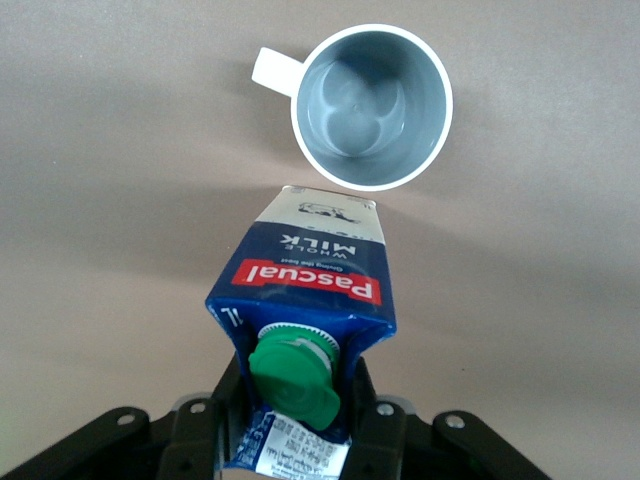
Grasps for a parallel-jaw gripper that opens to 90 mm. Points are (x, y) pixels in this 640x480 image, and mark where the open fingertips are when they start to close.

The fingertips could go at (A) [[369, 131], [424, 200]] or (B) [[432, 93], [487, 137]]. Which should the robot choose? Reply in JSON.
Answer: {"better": "A", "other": "finger_hits_object"}

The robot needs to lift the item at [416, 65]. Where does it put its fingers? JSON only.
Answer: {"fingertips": [[343, 197], [354, 151]]}

